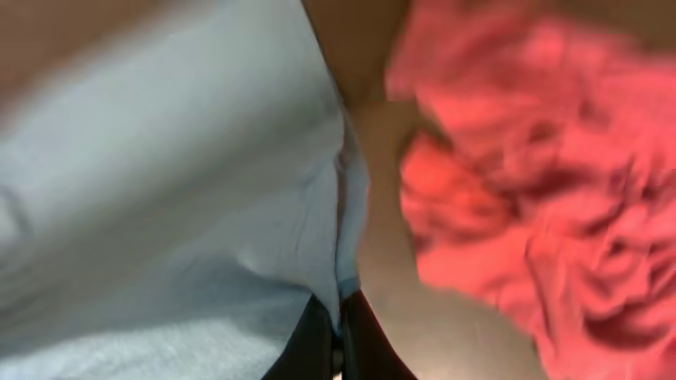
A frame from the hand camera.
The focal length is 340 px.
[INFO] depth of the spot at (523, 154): 314 millimeters
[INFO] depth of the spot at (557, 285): 299 millimeters
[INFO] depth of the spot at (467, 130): 331 millimeters
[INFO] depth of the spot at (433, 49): 344 millimeters
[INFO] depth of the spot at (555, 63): 318 millimeters
